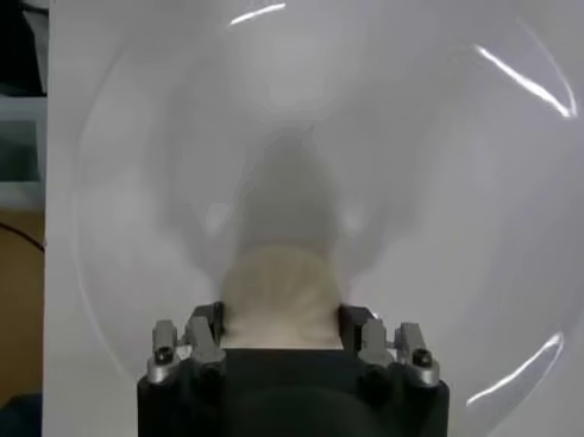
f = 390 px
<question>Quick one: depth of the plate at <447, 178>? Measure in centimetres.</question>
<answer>~26.1 cm</answer>
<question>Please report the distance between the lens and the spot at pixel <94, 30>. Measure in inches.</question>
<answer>~9.9 in</answer>
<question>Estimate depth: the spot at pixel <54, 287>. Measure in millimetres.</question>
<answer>~248 mm</answer>
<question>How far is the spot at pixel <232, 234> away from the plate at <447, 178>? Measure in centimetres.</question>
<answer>~14.5 cm</answer>
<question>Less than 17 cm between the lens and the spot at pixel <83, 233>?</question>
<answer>no</answer>
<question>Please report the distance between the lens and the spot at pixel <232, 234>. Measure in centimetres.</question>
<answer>~25.2 cm</answer>
